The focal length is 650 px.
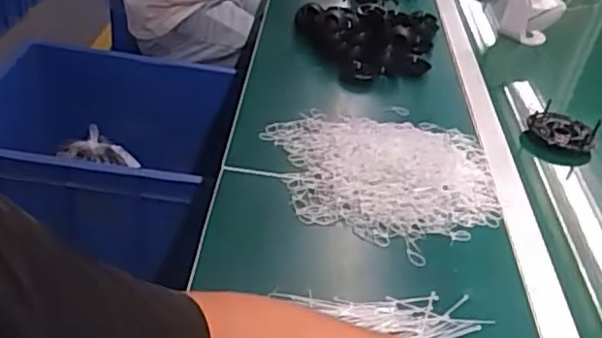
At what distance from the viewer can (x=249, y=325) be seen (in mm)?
408

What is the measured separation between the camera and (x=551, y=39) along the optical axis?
5.798 feet

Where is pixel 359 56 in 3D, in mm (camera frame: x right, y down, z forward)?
(95, -183, 1067)

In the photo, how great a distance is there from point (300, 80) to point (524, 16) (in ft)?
1.714

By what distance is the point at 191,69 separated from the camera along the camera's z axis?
4.600ft

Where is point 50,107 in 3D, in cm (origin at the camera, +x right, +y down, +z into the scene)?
(-58.3, -14.2, 150.9)

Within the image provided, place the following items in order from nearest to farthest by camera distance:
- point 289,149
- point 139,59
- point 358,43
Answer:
point 289,149, point 358,43, point 139,59

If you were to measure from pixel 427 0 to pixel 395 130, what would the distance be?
0.693 metres

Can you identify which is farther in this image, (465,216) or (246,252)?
(465,216)

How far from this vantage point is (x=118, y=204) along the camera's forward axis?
3.516 ft

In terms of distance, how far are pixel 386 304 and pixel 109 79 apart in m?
1.002

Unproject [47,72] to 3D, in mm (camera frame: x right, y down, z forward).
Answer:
(-571, -217, 1458)

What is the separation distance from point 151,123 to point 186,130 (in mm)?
87

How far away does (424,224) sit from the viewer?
0.752 meters

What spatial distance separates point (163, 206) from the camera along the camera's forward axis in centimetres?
107.7

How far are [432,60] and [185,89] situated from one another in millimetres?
554

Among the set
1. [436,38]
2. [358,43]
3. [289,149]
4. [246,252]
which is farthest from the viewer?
[436,38]

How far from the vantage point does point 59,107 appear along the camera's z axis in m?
1.507

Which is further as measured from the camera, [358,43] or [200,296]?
[358,43]

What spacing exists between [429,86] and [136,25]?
80.9 centimetres

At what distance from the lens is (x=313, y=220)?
740 mm

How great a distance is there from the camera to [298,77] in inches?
40.48

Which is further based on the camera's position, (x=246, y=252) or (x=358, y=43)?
(x=358, y=43)
